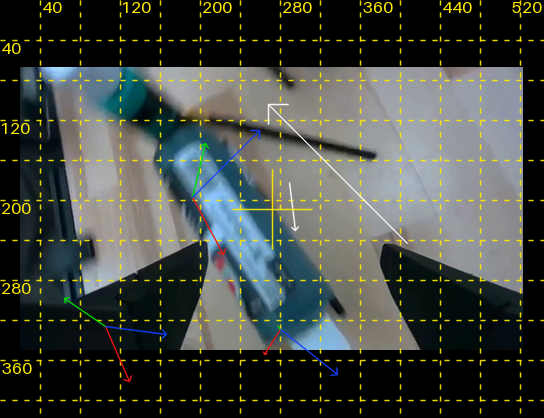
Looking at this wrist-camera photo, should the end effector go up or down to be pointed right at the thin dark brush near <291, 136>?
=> up
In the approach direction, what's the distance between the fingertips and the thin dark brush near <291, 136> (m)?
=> 0.099 m
